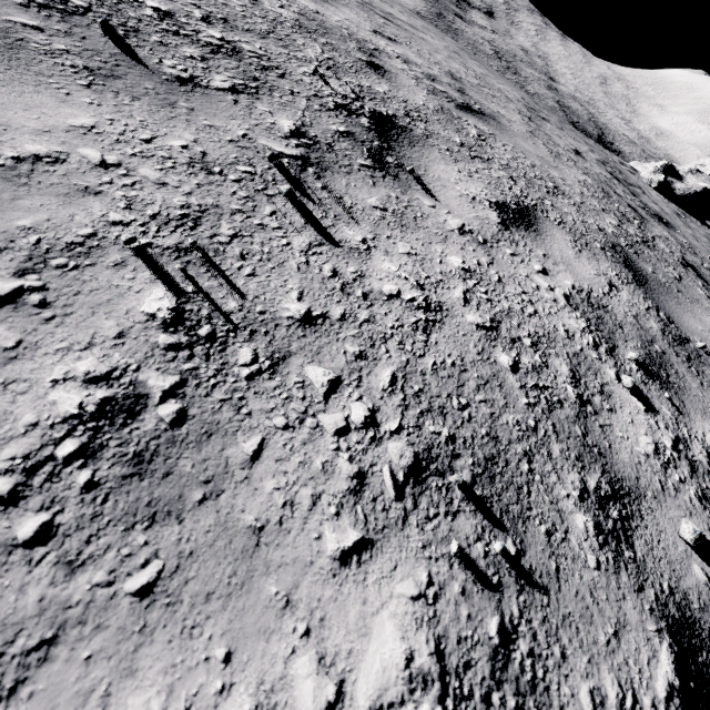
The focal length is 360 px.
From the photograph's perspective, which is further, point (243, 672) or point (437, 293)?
point (437, 293)

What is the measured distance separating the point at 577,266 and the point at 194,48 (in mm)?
2448

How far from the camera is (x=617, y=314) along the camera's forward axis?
202 cm

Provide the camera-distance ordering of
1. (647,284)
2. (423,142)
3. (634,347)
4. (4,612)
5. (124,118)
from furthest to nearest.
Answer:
(647,284) → (423,142) → (634,347) → (124,118) → (4,612)

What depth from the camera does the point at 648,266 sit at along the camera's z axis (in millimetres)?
3045

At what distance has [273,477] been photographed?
718 mm

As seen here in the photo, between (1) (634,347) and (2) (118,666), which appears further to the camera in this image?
(1) (634,347)

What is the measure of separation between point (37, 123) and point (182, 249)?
581 millimetres

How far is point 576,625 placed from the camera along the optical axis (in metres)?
0.79

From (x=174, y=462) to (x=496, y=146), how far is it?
12.5 feet

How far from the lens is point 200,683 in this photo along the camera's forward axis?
0.51 meters

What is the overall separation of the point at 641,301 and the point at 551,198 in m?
1.21

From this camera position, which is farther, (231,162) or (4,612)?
(231,162)

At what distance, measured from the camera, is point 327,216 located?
4.57 ft

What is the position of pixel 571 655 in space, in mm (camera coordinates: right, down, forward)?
(457, 632, 748)

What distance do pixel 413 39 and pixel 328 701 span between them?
8165 mm

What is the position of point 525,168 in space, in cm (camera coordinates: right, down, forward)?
(157, -173, 328)

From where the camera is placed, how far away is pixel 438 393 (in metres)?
1.05

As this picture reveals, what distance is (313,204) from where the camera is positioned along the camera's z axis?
1.40 meters

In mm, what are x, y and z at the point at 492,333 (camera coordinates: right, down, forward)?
(528, -83, 1368)

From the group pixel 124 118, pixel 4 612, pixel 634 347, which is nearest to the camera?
pixel 4 612

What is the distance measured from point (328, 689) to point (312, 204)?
1.41m

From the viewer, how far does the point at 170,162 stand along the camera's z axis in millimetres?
1182
